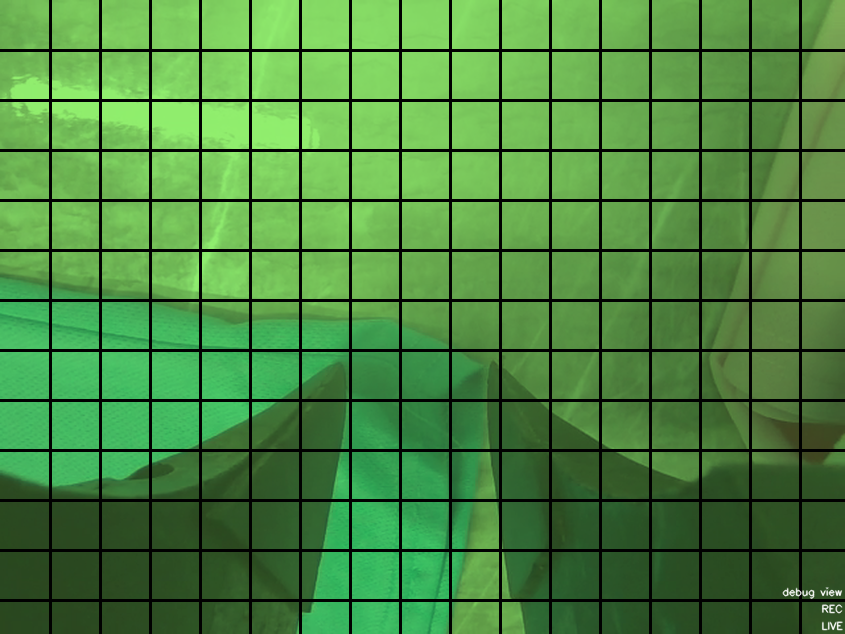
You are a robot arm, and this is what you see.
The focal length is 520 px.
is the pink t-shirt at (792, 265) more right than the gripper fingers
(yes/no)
yes
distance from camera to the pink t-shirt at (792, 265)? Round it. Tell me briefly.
The distance between the lens and the pink t-shirt at (792, 265) is 12 centimeters.
